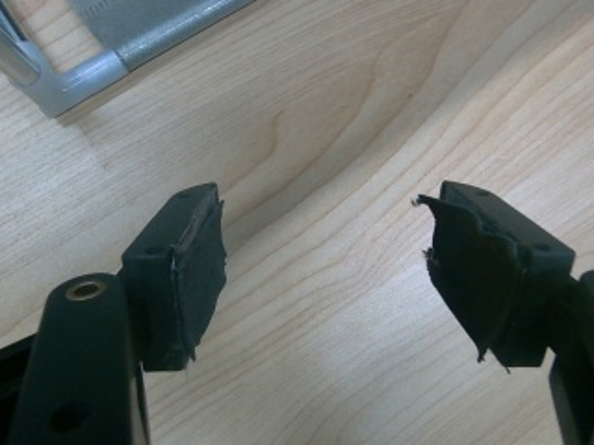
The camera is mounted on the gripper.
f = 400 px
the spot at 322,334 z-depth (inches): 7
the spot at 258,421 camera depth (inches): 6
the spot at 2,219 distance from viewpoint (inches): 6
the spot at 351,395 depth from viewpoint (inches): 7
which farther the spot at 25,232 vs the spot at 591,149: spot at 591,149
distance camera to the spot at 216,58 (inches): 7
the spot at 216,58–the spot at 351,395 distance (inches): 6
